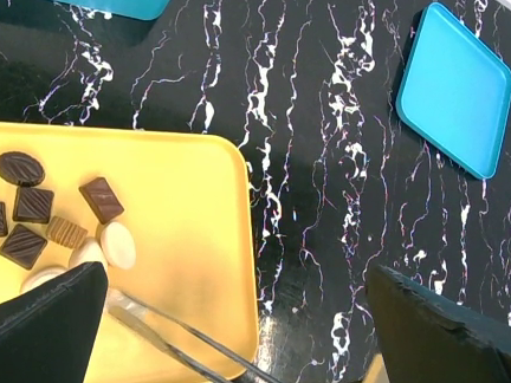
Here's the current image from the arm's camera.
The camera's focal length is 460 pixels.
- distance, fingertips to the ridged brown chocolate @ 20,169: 26.1 cm
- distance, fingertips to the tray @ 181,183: 27.8 cm
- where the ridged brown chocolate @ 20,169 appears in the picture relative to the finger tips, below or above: above
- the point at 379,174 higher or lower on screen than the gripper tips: higher
